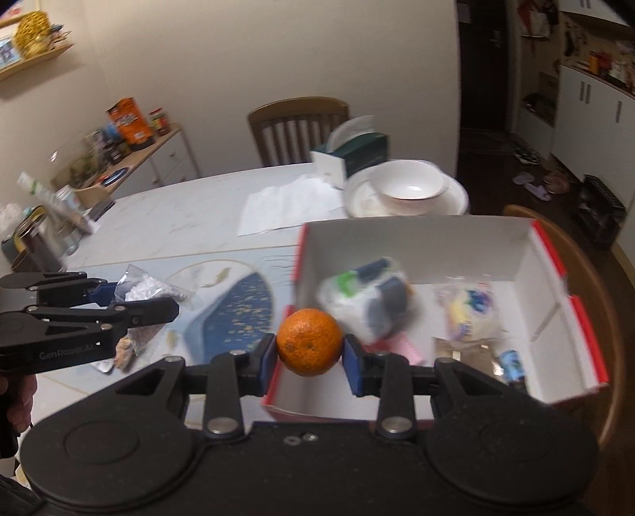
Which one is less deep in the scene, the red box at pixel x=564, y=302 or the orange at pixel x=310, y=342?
the orange
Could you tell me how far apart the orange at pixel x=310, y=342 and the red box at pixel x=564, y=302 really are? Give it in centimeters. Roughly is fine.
26 centimeters
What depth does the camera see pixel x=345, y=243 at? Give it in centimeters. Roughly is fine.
34 centimeters
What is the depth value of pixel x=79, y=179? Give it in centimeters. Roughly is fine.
88 centimeters
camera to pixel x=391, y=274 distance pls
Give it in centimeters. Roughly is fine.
31 centimeters
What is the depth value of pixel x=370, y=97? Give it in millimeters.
1086 millimeters
